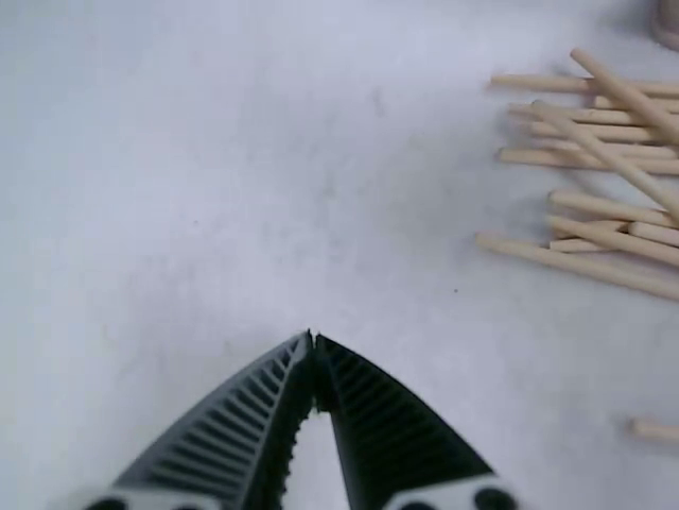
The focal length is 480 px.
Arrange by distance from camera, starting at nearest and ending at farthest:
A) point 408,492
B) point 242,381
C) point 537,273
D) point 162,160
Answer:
point 408,492, point 242,381, point 537,273, point 162,160

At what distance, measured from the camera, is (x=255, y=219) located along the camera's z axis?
0.644 ft

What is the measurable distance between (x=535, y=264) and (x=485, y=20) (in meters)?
0.104

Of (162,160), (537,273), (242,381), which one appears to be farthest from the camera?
(162,160)

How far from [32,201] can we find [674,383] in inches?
10.39

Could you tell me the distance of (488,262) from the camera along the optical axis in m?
0.170

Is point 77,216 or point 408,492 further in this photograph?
point 77,216

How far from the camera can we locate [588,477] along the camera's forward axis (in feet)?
0.477

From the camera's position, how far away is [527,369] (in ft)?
0.518

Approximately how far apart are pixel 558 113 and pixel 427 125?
47mm

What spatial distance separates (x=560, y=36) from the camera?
189mm

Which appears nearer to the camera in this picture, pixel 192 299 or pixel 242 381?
pixel 242 381

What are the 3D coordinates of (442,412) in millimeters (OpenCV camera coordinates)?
(38, 54, 160)

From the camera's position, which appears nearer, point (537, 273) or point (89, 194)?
point (537, 273)

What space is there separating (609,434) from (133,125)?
0.224 m

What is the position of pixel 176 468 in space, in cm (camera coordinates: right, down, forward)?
(-2.8, 4.0, 8.8)

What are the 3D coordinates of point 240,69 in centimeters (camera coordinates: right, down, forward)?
(-4.0, -8.2, 22.0)

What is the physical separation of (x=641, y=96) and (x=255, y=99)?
0.150 m

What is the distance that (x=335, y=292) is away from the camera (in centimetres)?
18.0

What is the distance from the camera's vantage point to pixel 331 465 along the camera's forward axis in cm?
16.2

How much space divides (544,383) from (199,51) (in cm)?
20.2

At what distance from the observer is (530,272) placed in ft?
0.545

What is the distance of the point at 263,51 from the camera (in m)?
0.220
